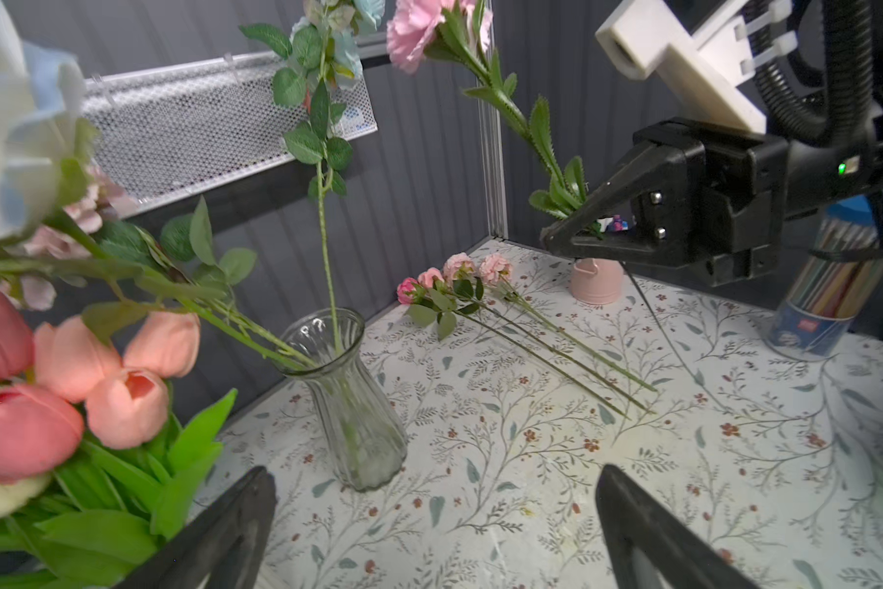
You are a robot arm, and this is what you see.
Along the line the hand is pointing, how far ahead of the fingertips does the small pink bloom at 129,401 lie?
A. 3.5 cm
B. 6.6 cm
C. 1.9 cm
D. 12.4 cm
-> B. 6.6 cm
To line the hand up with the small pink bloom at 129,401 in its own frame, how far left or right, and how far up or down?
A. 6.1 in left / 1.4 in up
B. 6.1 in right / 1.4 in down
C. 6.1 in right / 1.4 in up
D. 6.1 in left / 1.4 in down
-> D. 6.1 in left / 1.4 in down
